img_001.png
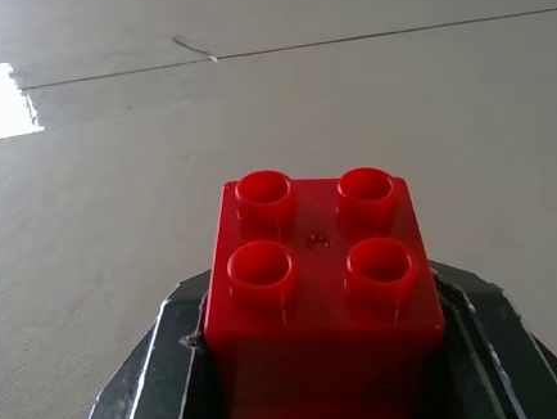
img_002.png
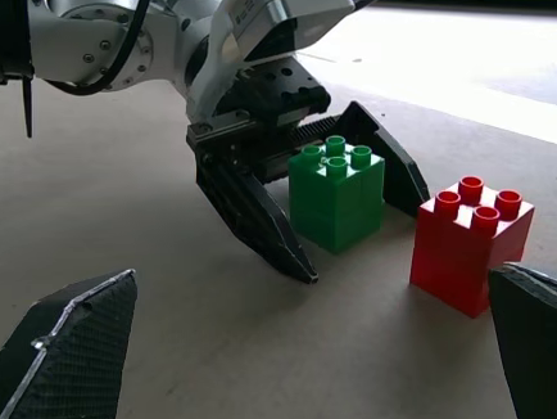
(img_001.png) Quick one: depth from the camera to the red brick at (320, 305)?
0.066 m or so.

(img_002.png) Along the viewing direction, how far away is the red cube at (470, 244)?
Looks like 0.179 m.

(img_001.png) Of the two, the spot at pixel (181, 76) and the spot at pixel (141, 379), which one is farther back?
The spot at pixel (181, 76) is further away.

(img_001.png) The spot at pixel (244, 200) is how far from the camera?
About 0.075 m.

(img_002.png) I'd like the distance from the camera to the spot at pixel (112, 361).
Maybe 0.085 m.

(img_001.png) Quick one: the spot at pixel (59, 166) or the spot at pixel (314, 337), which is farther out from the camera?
It's the spot at pixel (59, 166).

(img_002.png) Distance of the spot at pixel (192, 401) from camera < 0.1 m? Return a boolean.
False

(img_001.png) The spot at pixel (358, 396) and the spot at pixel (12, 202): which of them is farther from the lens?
the spot at pixel (12, 202)

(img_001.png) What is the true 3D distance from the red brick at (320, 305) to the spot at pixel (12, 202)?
About 0.109 m, straight-line.

